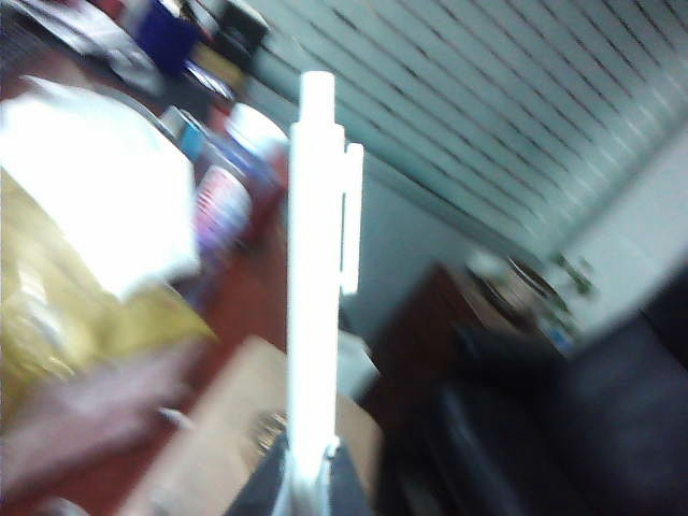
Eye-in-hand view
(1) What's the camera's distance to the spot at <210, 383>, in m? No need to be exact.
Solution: 0.38
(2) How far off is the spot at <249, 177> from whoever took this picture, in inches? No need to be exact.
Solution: 13
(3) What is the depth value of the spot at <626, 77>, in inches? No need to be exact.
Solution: 60
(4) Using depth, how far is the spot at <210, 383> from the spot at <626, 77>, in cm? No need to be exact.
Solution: 165
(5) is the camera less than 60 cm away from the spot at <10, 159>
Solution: yes
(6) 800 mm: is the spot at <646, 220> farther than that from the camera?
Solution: yes
